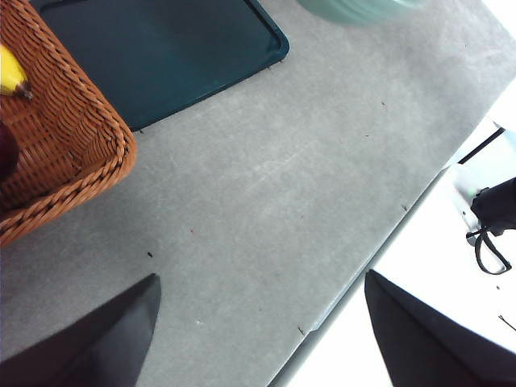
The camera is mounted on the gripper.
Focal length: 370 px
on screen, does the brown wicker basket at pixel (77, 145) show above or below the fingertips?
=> above
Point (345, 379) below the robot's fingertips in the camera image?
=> yes
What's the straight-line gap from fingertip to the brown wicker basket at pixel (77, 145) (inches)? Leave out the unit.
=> 9.9
